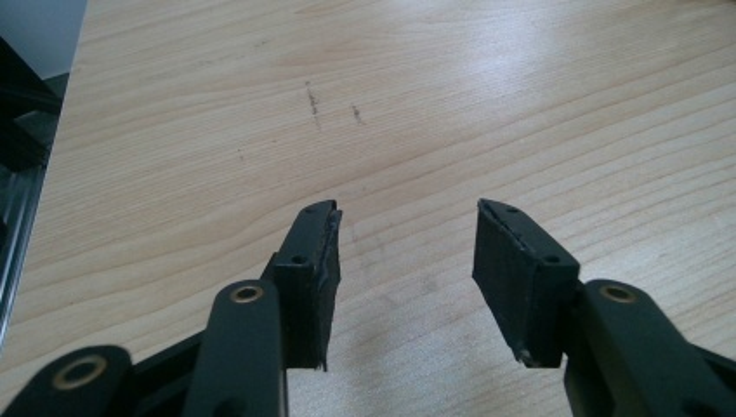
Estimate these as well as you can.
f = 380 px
Prompt: Give me the depth of point (525,390). (in centimeters) Leave out the unit.
Response: 11.9

Prompt: what depth is point (415,195) at
(in centimeters) Leave out the unit.
Response: 16.7

Prompt: Which lies at the greater depth: point (387,165) or point (577,266)?
Response: point (387,165)

Prompt: farther from camera: point (18,56) or point (681,56)?
Response: point (18,56)

Prompt: Give me the range from the camera to point (386,337). (in centimeters) Leave out the unit.
Response: 13.4

